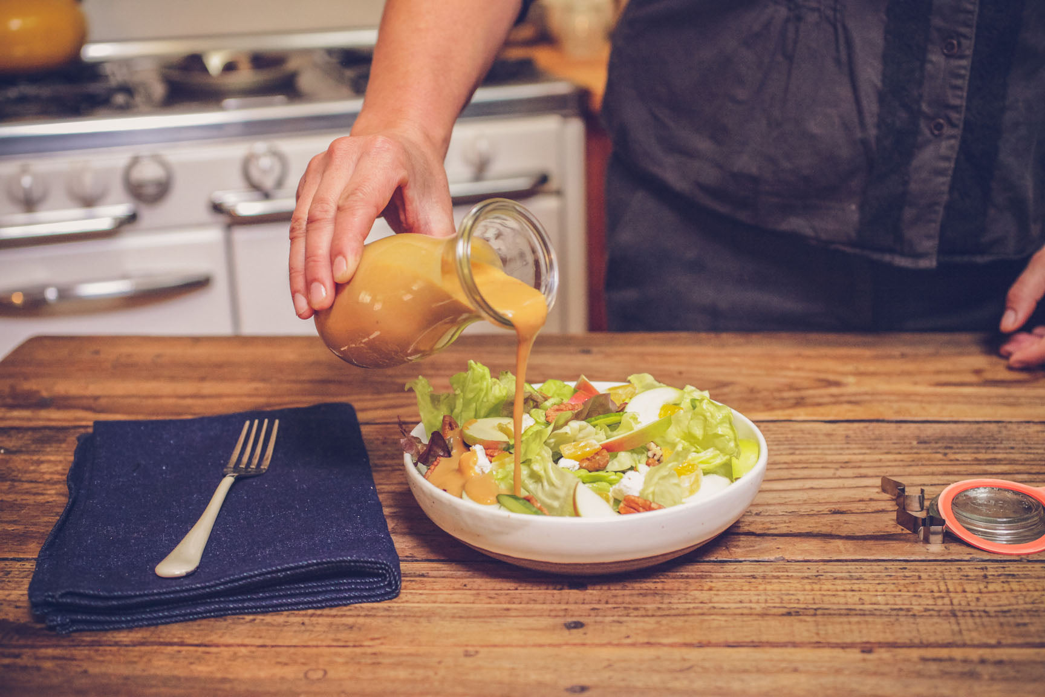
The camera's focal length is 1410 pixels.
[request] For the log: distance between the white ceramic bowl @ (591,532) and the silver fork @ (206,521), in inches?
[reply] 9.5
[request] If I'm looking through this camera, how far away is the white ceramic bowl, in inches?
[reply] 30.3
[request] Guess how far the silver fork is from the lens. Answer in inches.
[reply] 33.4
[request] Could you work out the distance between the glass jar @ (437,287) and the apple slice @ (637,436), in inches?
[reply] 6.3
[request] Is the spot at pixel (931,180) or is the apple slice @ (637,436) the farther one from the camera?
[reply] spot at pixel (931,180)
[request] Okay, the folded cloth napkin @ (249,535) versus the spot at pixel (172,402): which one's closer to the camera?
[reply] folded cloth napkin @ (249,535)
